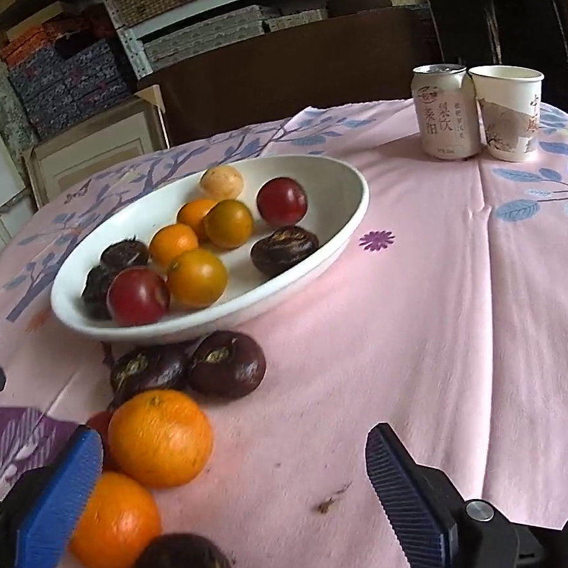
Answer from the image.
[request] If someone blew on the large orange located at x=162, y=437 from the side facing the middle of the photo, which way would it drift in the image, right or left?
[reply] Left.
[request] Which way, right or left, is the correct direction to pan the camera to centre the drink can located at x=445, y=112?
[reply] Right.
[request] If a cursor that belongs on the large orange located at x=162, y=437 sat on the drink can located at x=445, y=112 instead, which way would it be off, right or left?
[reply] Right.
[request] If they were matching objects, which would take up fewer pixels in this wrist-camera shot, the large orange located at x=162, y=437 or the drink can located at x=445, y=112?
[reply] The drink can.
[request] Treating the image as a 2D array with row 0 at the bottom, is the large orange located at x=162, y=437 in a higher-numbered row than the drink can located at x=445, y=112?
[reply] No.
